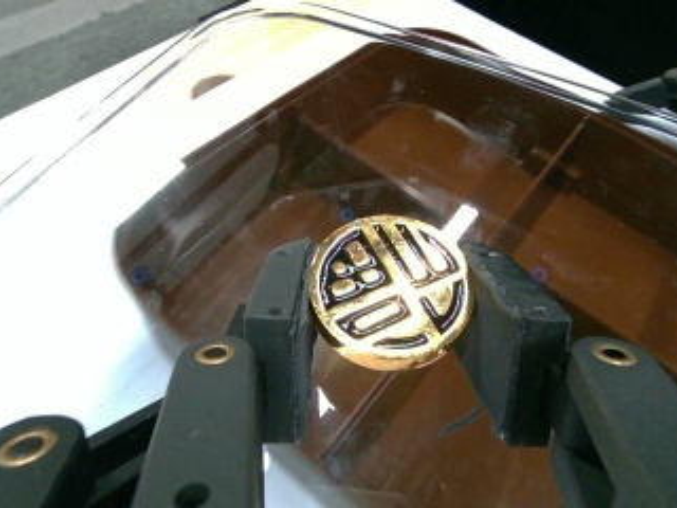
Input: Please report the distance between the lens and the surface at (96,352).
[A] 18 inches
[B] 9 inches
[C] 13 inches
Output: [B]
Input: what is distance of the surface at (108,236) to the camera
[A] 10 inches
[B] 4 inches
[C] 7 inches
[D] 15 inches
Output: [A]
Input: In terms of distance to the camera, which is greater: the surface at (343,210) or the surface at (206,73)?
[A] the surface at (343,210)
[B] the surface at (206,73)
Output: [B]
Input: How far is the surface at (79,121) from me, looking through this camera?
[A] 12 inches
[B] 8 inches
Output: [A]
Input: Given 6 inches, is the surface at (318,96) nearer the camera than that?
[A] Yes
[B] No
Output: [B]
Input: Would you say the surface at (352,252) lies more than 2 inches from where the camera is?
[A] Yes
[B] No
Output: [A]
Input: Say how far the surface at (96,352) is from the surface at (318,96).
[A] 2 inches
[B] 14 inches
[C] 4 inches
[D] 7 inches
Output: [D]
